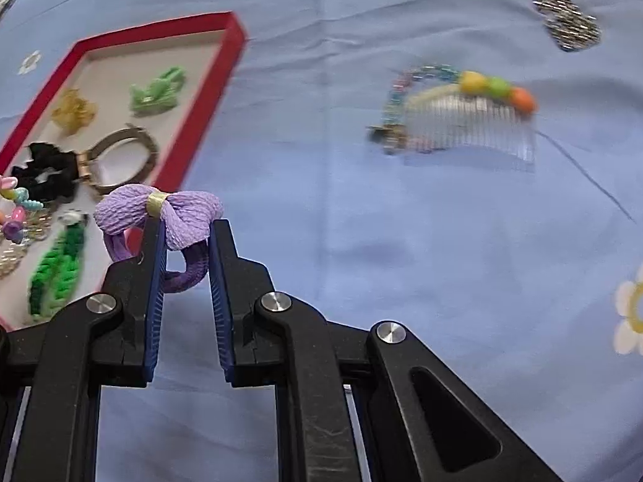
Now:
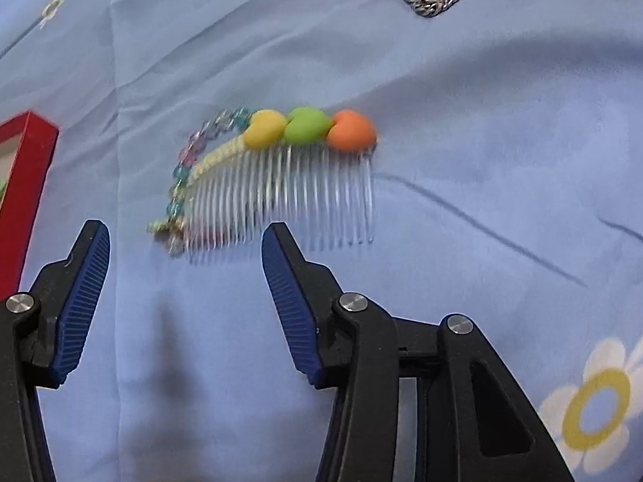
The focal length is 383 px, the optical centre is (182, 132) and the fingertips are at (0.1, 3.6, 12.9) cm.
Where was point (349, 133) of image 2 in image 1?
[524, 101]
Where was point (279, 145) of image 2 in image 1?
[480, 95]
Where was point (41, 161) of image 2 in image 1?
[232, 59]
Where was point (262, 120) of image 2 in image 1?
[472, 76]
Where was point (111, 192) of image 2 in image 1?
[318, 98]
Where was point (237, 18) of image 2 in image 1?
[433, 3]
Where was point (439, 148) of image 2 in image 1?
[569, 126]
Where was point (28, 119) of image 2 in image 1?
[231, 19]
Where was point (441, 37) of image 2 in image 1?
[573, 65]
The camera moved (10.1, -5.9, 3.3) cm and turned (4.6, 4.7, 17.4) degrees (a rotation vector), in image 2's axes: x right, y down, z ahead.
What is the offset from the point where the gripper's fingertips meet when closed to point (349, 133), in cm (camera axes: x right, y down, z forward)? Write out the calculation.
Same point in image 1: (524, 101)
Lens distortion: too large to triangulate
Depth by eye ≈ 12.7 cm
Right of the camera ≈ 5.9 cm
Down from the camera ≈ 0.0 cm
Offset = (right, down, depth) − fingertips = (5.9, 0.0, 12.7) − (0.1, 3.6, 12.9) = (5.8, -3.6, -0.2) cm
Between the fingers? no
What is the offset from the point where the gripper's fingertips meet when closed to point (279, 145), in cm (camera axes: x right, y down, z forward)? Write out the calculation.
Same point in image 1: (480, 95)
Lens distortion: too large to triangulate
Depth by eye ≈ 15.2 cm
Right of the camera = (x − centre x) × depth / focal length = (279 − 182) × 15.2 / 383 = 3.8 cm
Down from the camera = (y − centre y) × depth / focal length = (145 − 132) × 15.2 / 383 = 0.5 cm
Offset = (right, down, depth) − fingertips = (3.8, 0.5, 15.2) − (0.1, 3.6, 12.9) = (3.7, -3.1, 2.3) cm
Between the fingers? no
